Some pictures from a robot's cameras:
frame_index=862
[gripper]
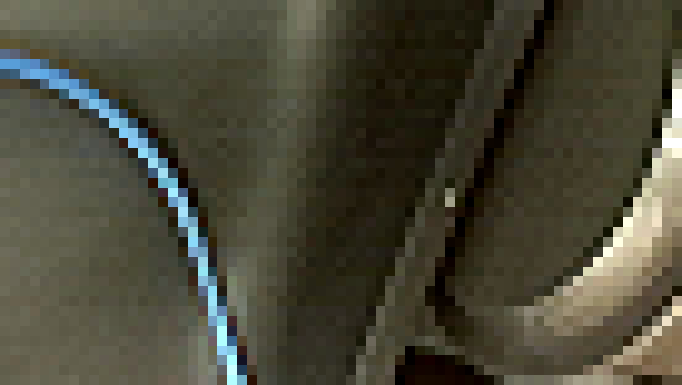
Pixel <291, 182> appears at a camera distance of 0.219 meters.
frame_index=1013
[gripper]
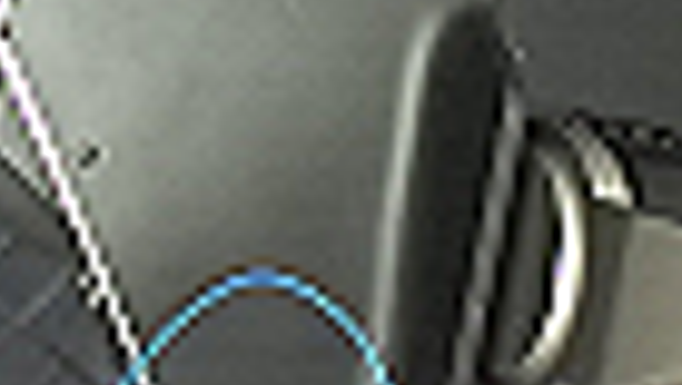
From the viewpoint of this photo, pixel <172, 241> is 0.394 meters away.
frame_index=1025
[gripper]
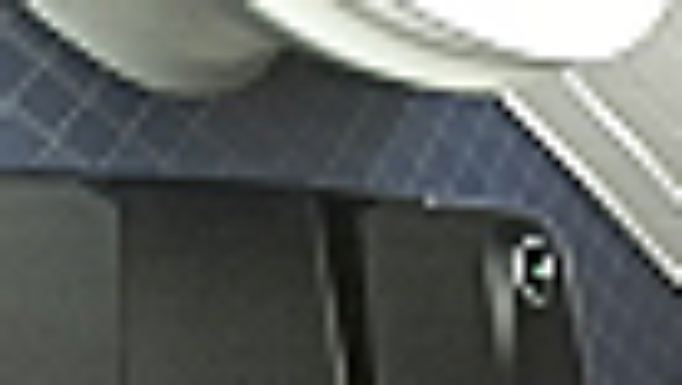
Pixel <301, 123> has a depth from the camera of 0.997 meters.
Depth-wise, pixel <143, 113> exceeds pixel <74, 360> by 0.346 meters.
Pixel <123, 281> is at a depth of 0.611 meters.
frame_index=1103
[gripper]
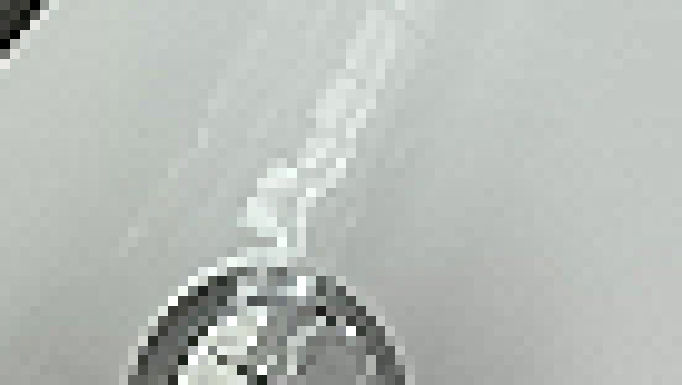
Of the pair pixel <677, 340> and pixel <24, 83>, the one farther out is pixel <677, 340>.
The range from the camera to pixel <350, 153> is 0.227 meters.
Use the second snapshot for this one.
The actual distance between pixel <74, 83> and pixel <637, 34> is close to 0.308 meters.
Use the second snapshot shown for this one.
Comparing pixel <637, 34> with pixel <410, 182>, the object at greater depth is pixel <637, 34>.
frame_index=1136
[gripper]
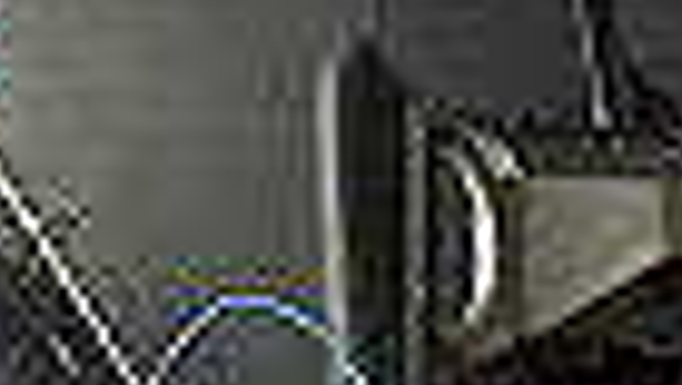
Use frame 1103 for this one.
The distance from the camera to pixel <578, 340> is 0.228 meters.
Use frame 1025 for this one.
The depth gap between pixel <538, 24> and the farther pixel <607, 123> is 0.628 meters.
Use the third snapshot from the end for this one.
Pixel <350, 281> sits 0.684 meters from the camera.
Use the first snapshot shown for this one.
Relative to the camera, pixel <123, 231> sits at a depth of 0.209 meters.
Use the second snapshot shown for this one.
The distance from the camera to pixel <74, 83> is 0.381 meters.
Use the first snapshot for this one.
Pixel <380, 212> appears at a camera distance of 0.210 meters.
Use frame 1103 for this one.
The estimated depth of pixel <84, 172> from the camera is 0.200 meters.
